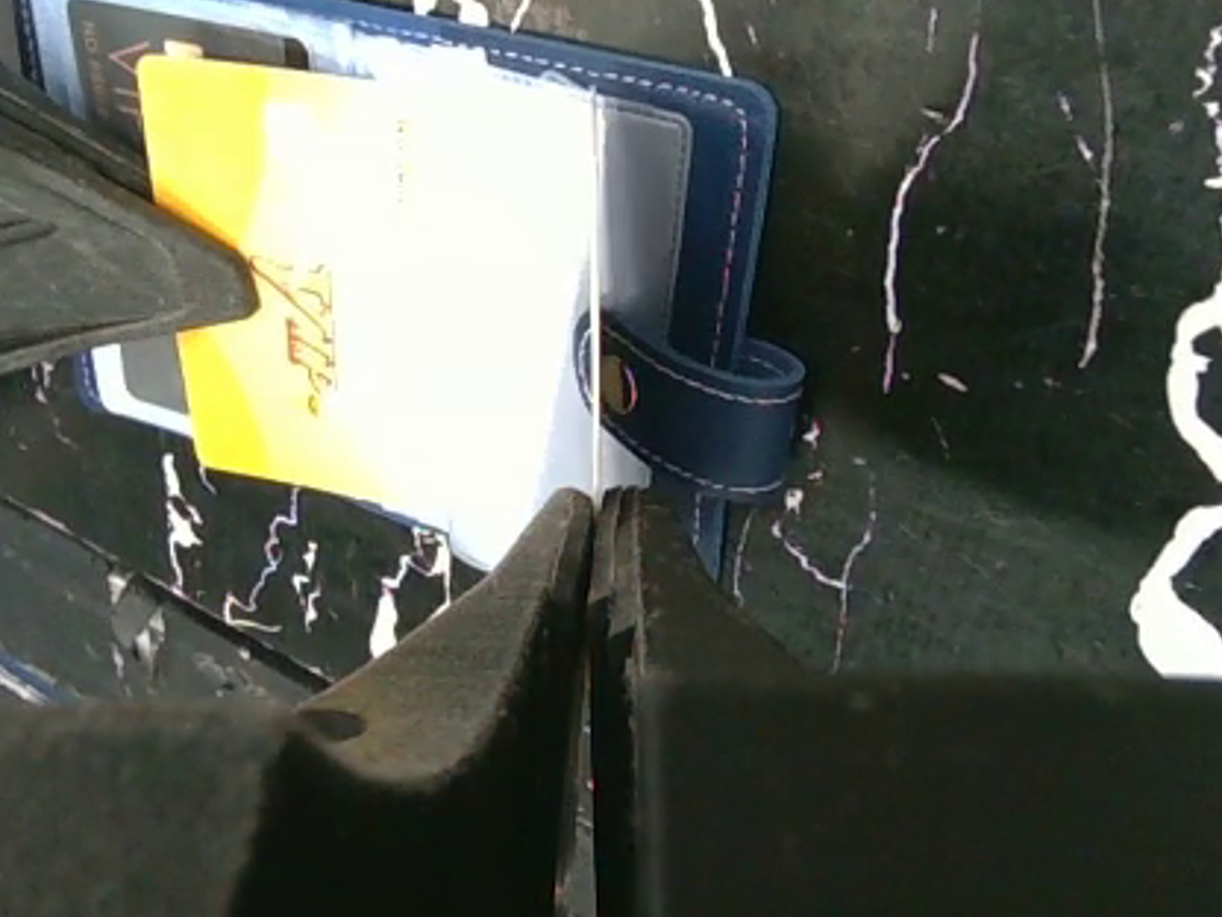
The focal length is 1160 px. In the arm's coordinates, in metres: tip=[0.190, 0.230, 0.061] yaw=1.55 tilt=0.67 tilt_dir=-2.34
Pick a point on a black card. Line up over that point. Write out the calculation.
Black card: at (116, 36)
Where the gripper would land: (707, 415)
Gap right in the image: about -0.128 m
Gap up in the image: about 0.042 m
Image right, in the arm's axes = (cos(yaw), sin(yaw)) = (cos(1.55), sin(1.55)) = (0.021, 1.000)
Image up, in the arm's axes = (-sin(yaw), cos(yaw)) = (-1.000, 0.021)
Move = gap right * image right + gap up * image up = -0.128 * (0.021, 1.000) + 0.042 * (-1.000, 0.021) = (-0.045, -0.127) m
Goal = tip + move = (0.190, 0.230) + (-0.045, -0.127) = (0.145, 0.103) m
Length of the move = sqrt((-0.045)^2 + (-0.127)^2) = 0.135 m
Lined up already (within 0.02 m)? 0.135 >= 0.02, so no
